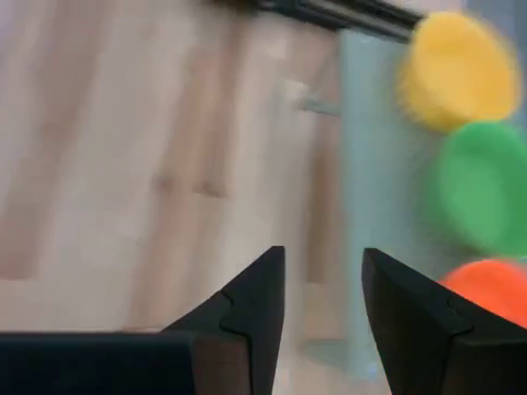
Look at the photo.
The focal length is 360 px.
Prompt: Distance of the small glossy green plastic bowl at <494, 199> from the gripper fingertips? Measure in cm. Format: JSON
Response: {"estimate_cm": 27.8}

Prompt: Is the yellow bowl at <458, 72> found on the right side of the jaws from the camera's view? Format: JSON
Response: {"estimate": true}

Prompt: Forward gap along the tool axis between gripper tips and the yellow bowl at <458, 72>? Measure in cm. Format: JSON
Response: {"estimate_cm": 24.3}

